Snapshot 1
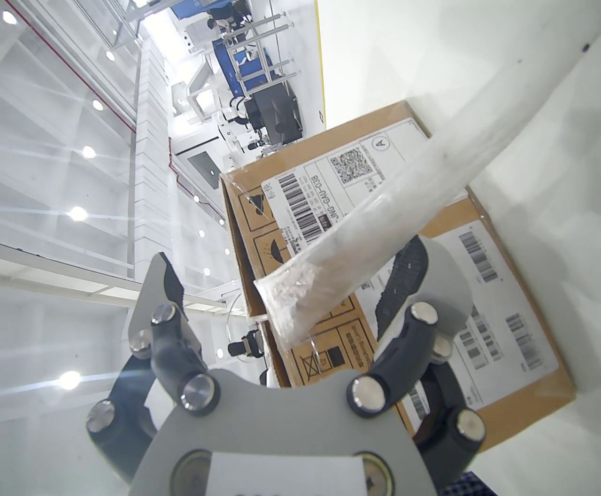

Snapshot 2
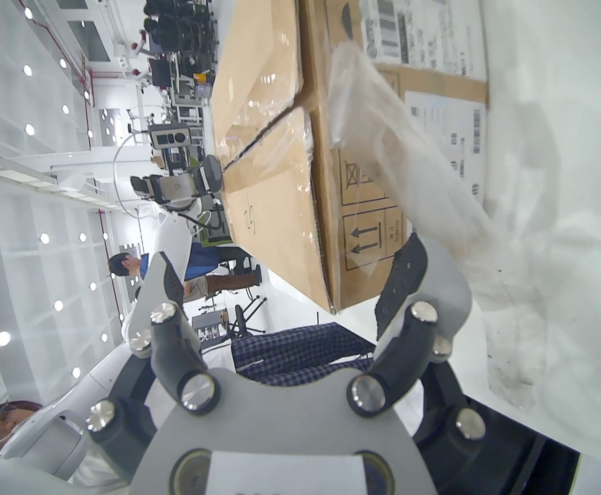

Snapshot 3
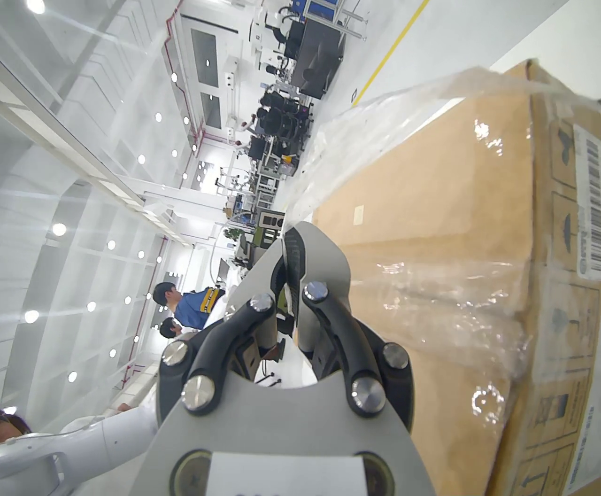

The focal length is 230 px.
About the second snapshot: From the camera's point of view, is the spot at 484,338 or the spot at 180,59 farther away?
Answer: the spot at 180,59
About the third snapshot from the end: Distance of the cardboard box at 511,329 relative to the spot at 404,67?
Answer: approx. 189 millimeters
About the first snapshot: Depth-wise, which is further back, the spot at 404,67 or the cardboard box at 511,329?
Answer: the spot at 404,67
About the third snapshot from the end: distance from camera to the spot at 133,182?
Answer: approx. 4721 millimeters
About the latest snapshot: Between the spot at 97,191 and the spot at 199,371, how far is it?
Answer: approx. 5828 millimeters
